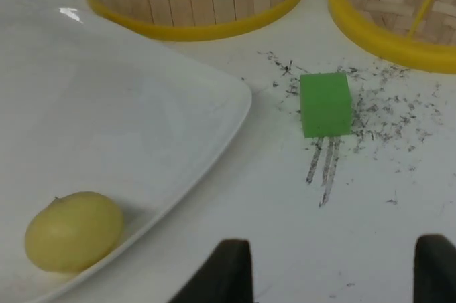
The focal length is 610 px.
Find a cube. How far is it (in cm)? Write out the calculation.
Location: (325, 93)
Edges: (324, 73), (328, 136)
Apparent span = √((328 - 324)² + (136 - 73)²) = 63 px
Physical span ≈ 4.7 cm
Distance from the camera = focal length × physical span / apparent span = 610 × 4.7 / 63 = 45.5 cm
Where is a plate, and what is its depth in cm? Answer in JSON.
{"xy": [78, 110], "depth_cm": 46.4}
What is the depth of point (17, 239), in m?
0.379
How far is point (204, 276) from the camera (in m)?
0.098
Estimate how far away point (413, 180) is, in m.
0.424
